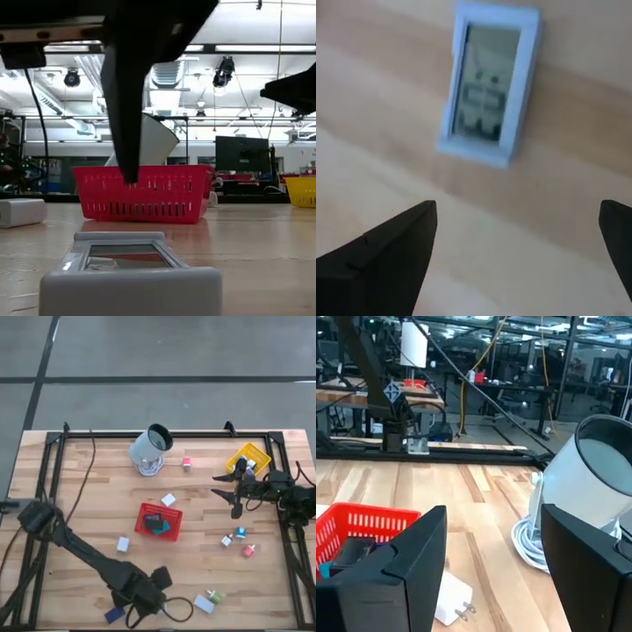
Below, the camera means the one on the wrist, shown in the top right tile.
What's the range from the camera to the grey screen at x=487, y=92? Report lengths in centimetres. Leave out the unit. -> 11.2
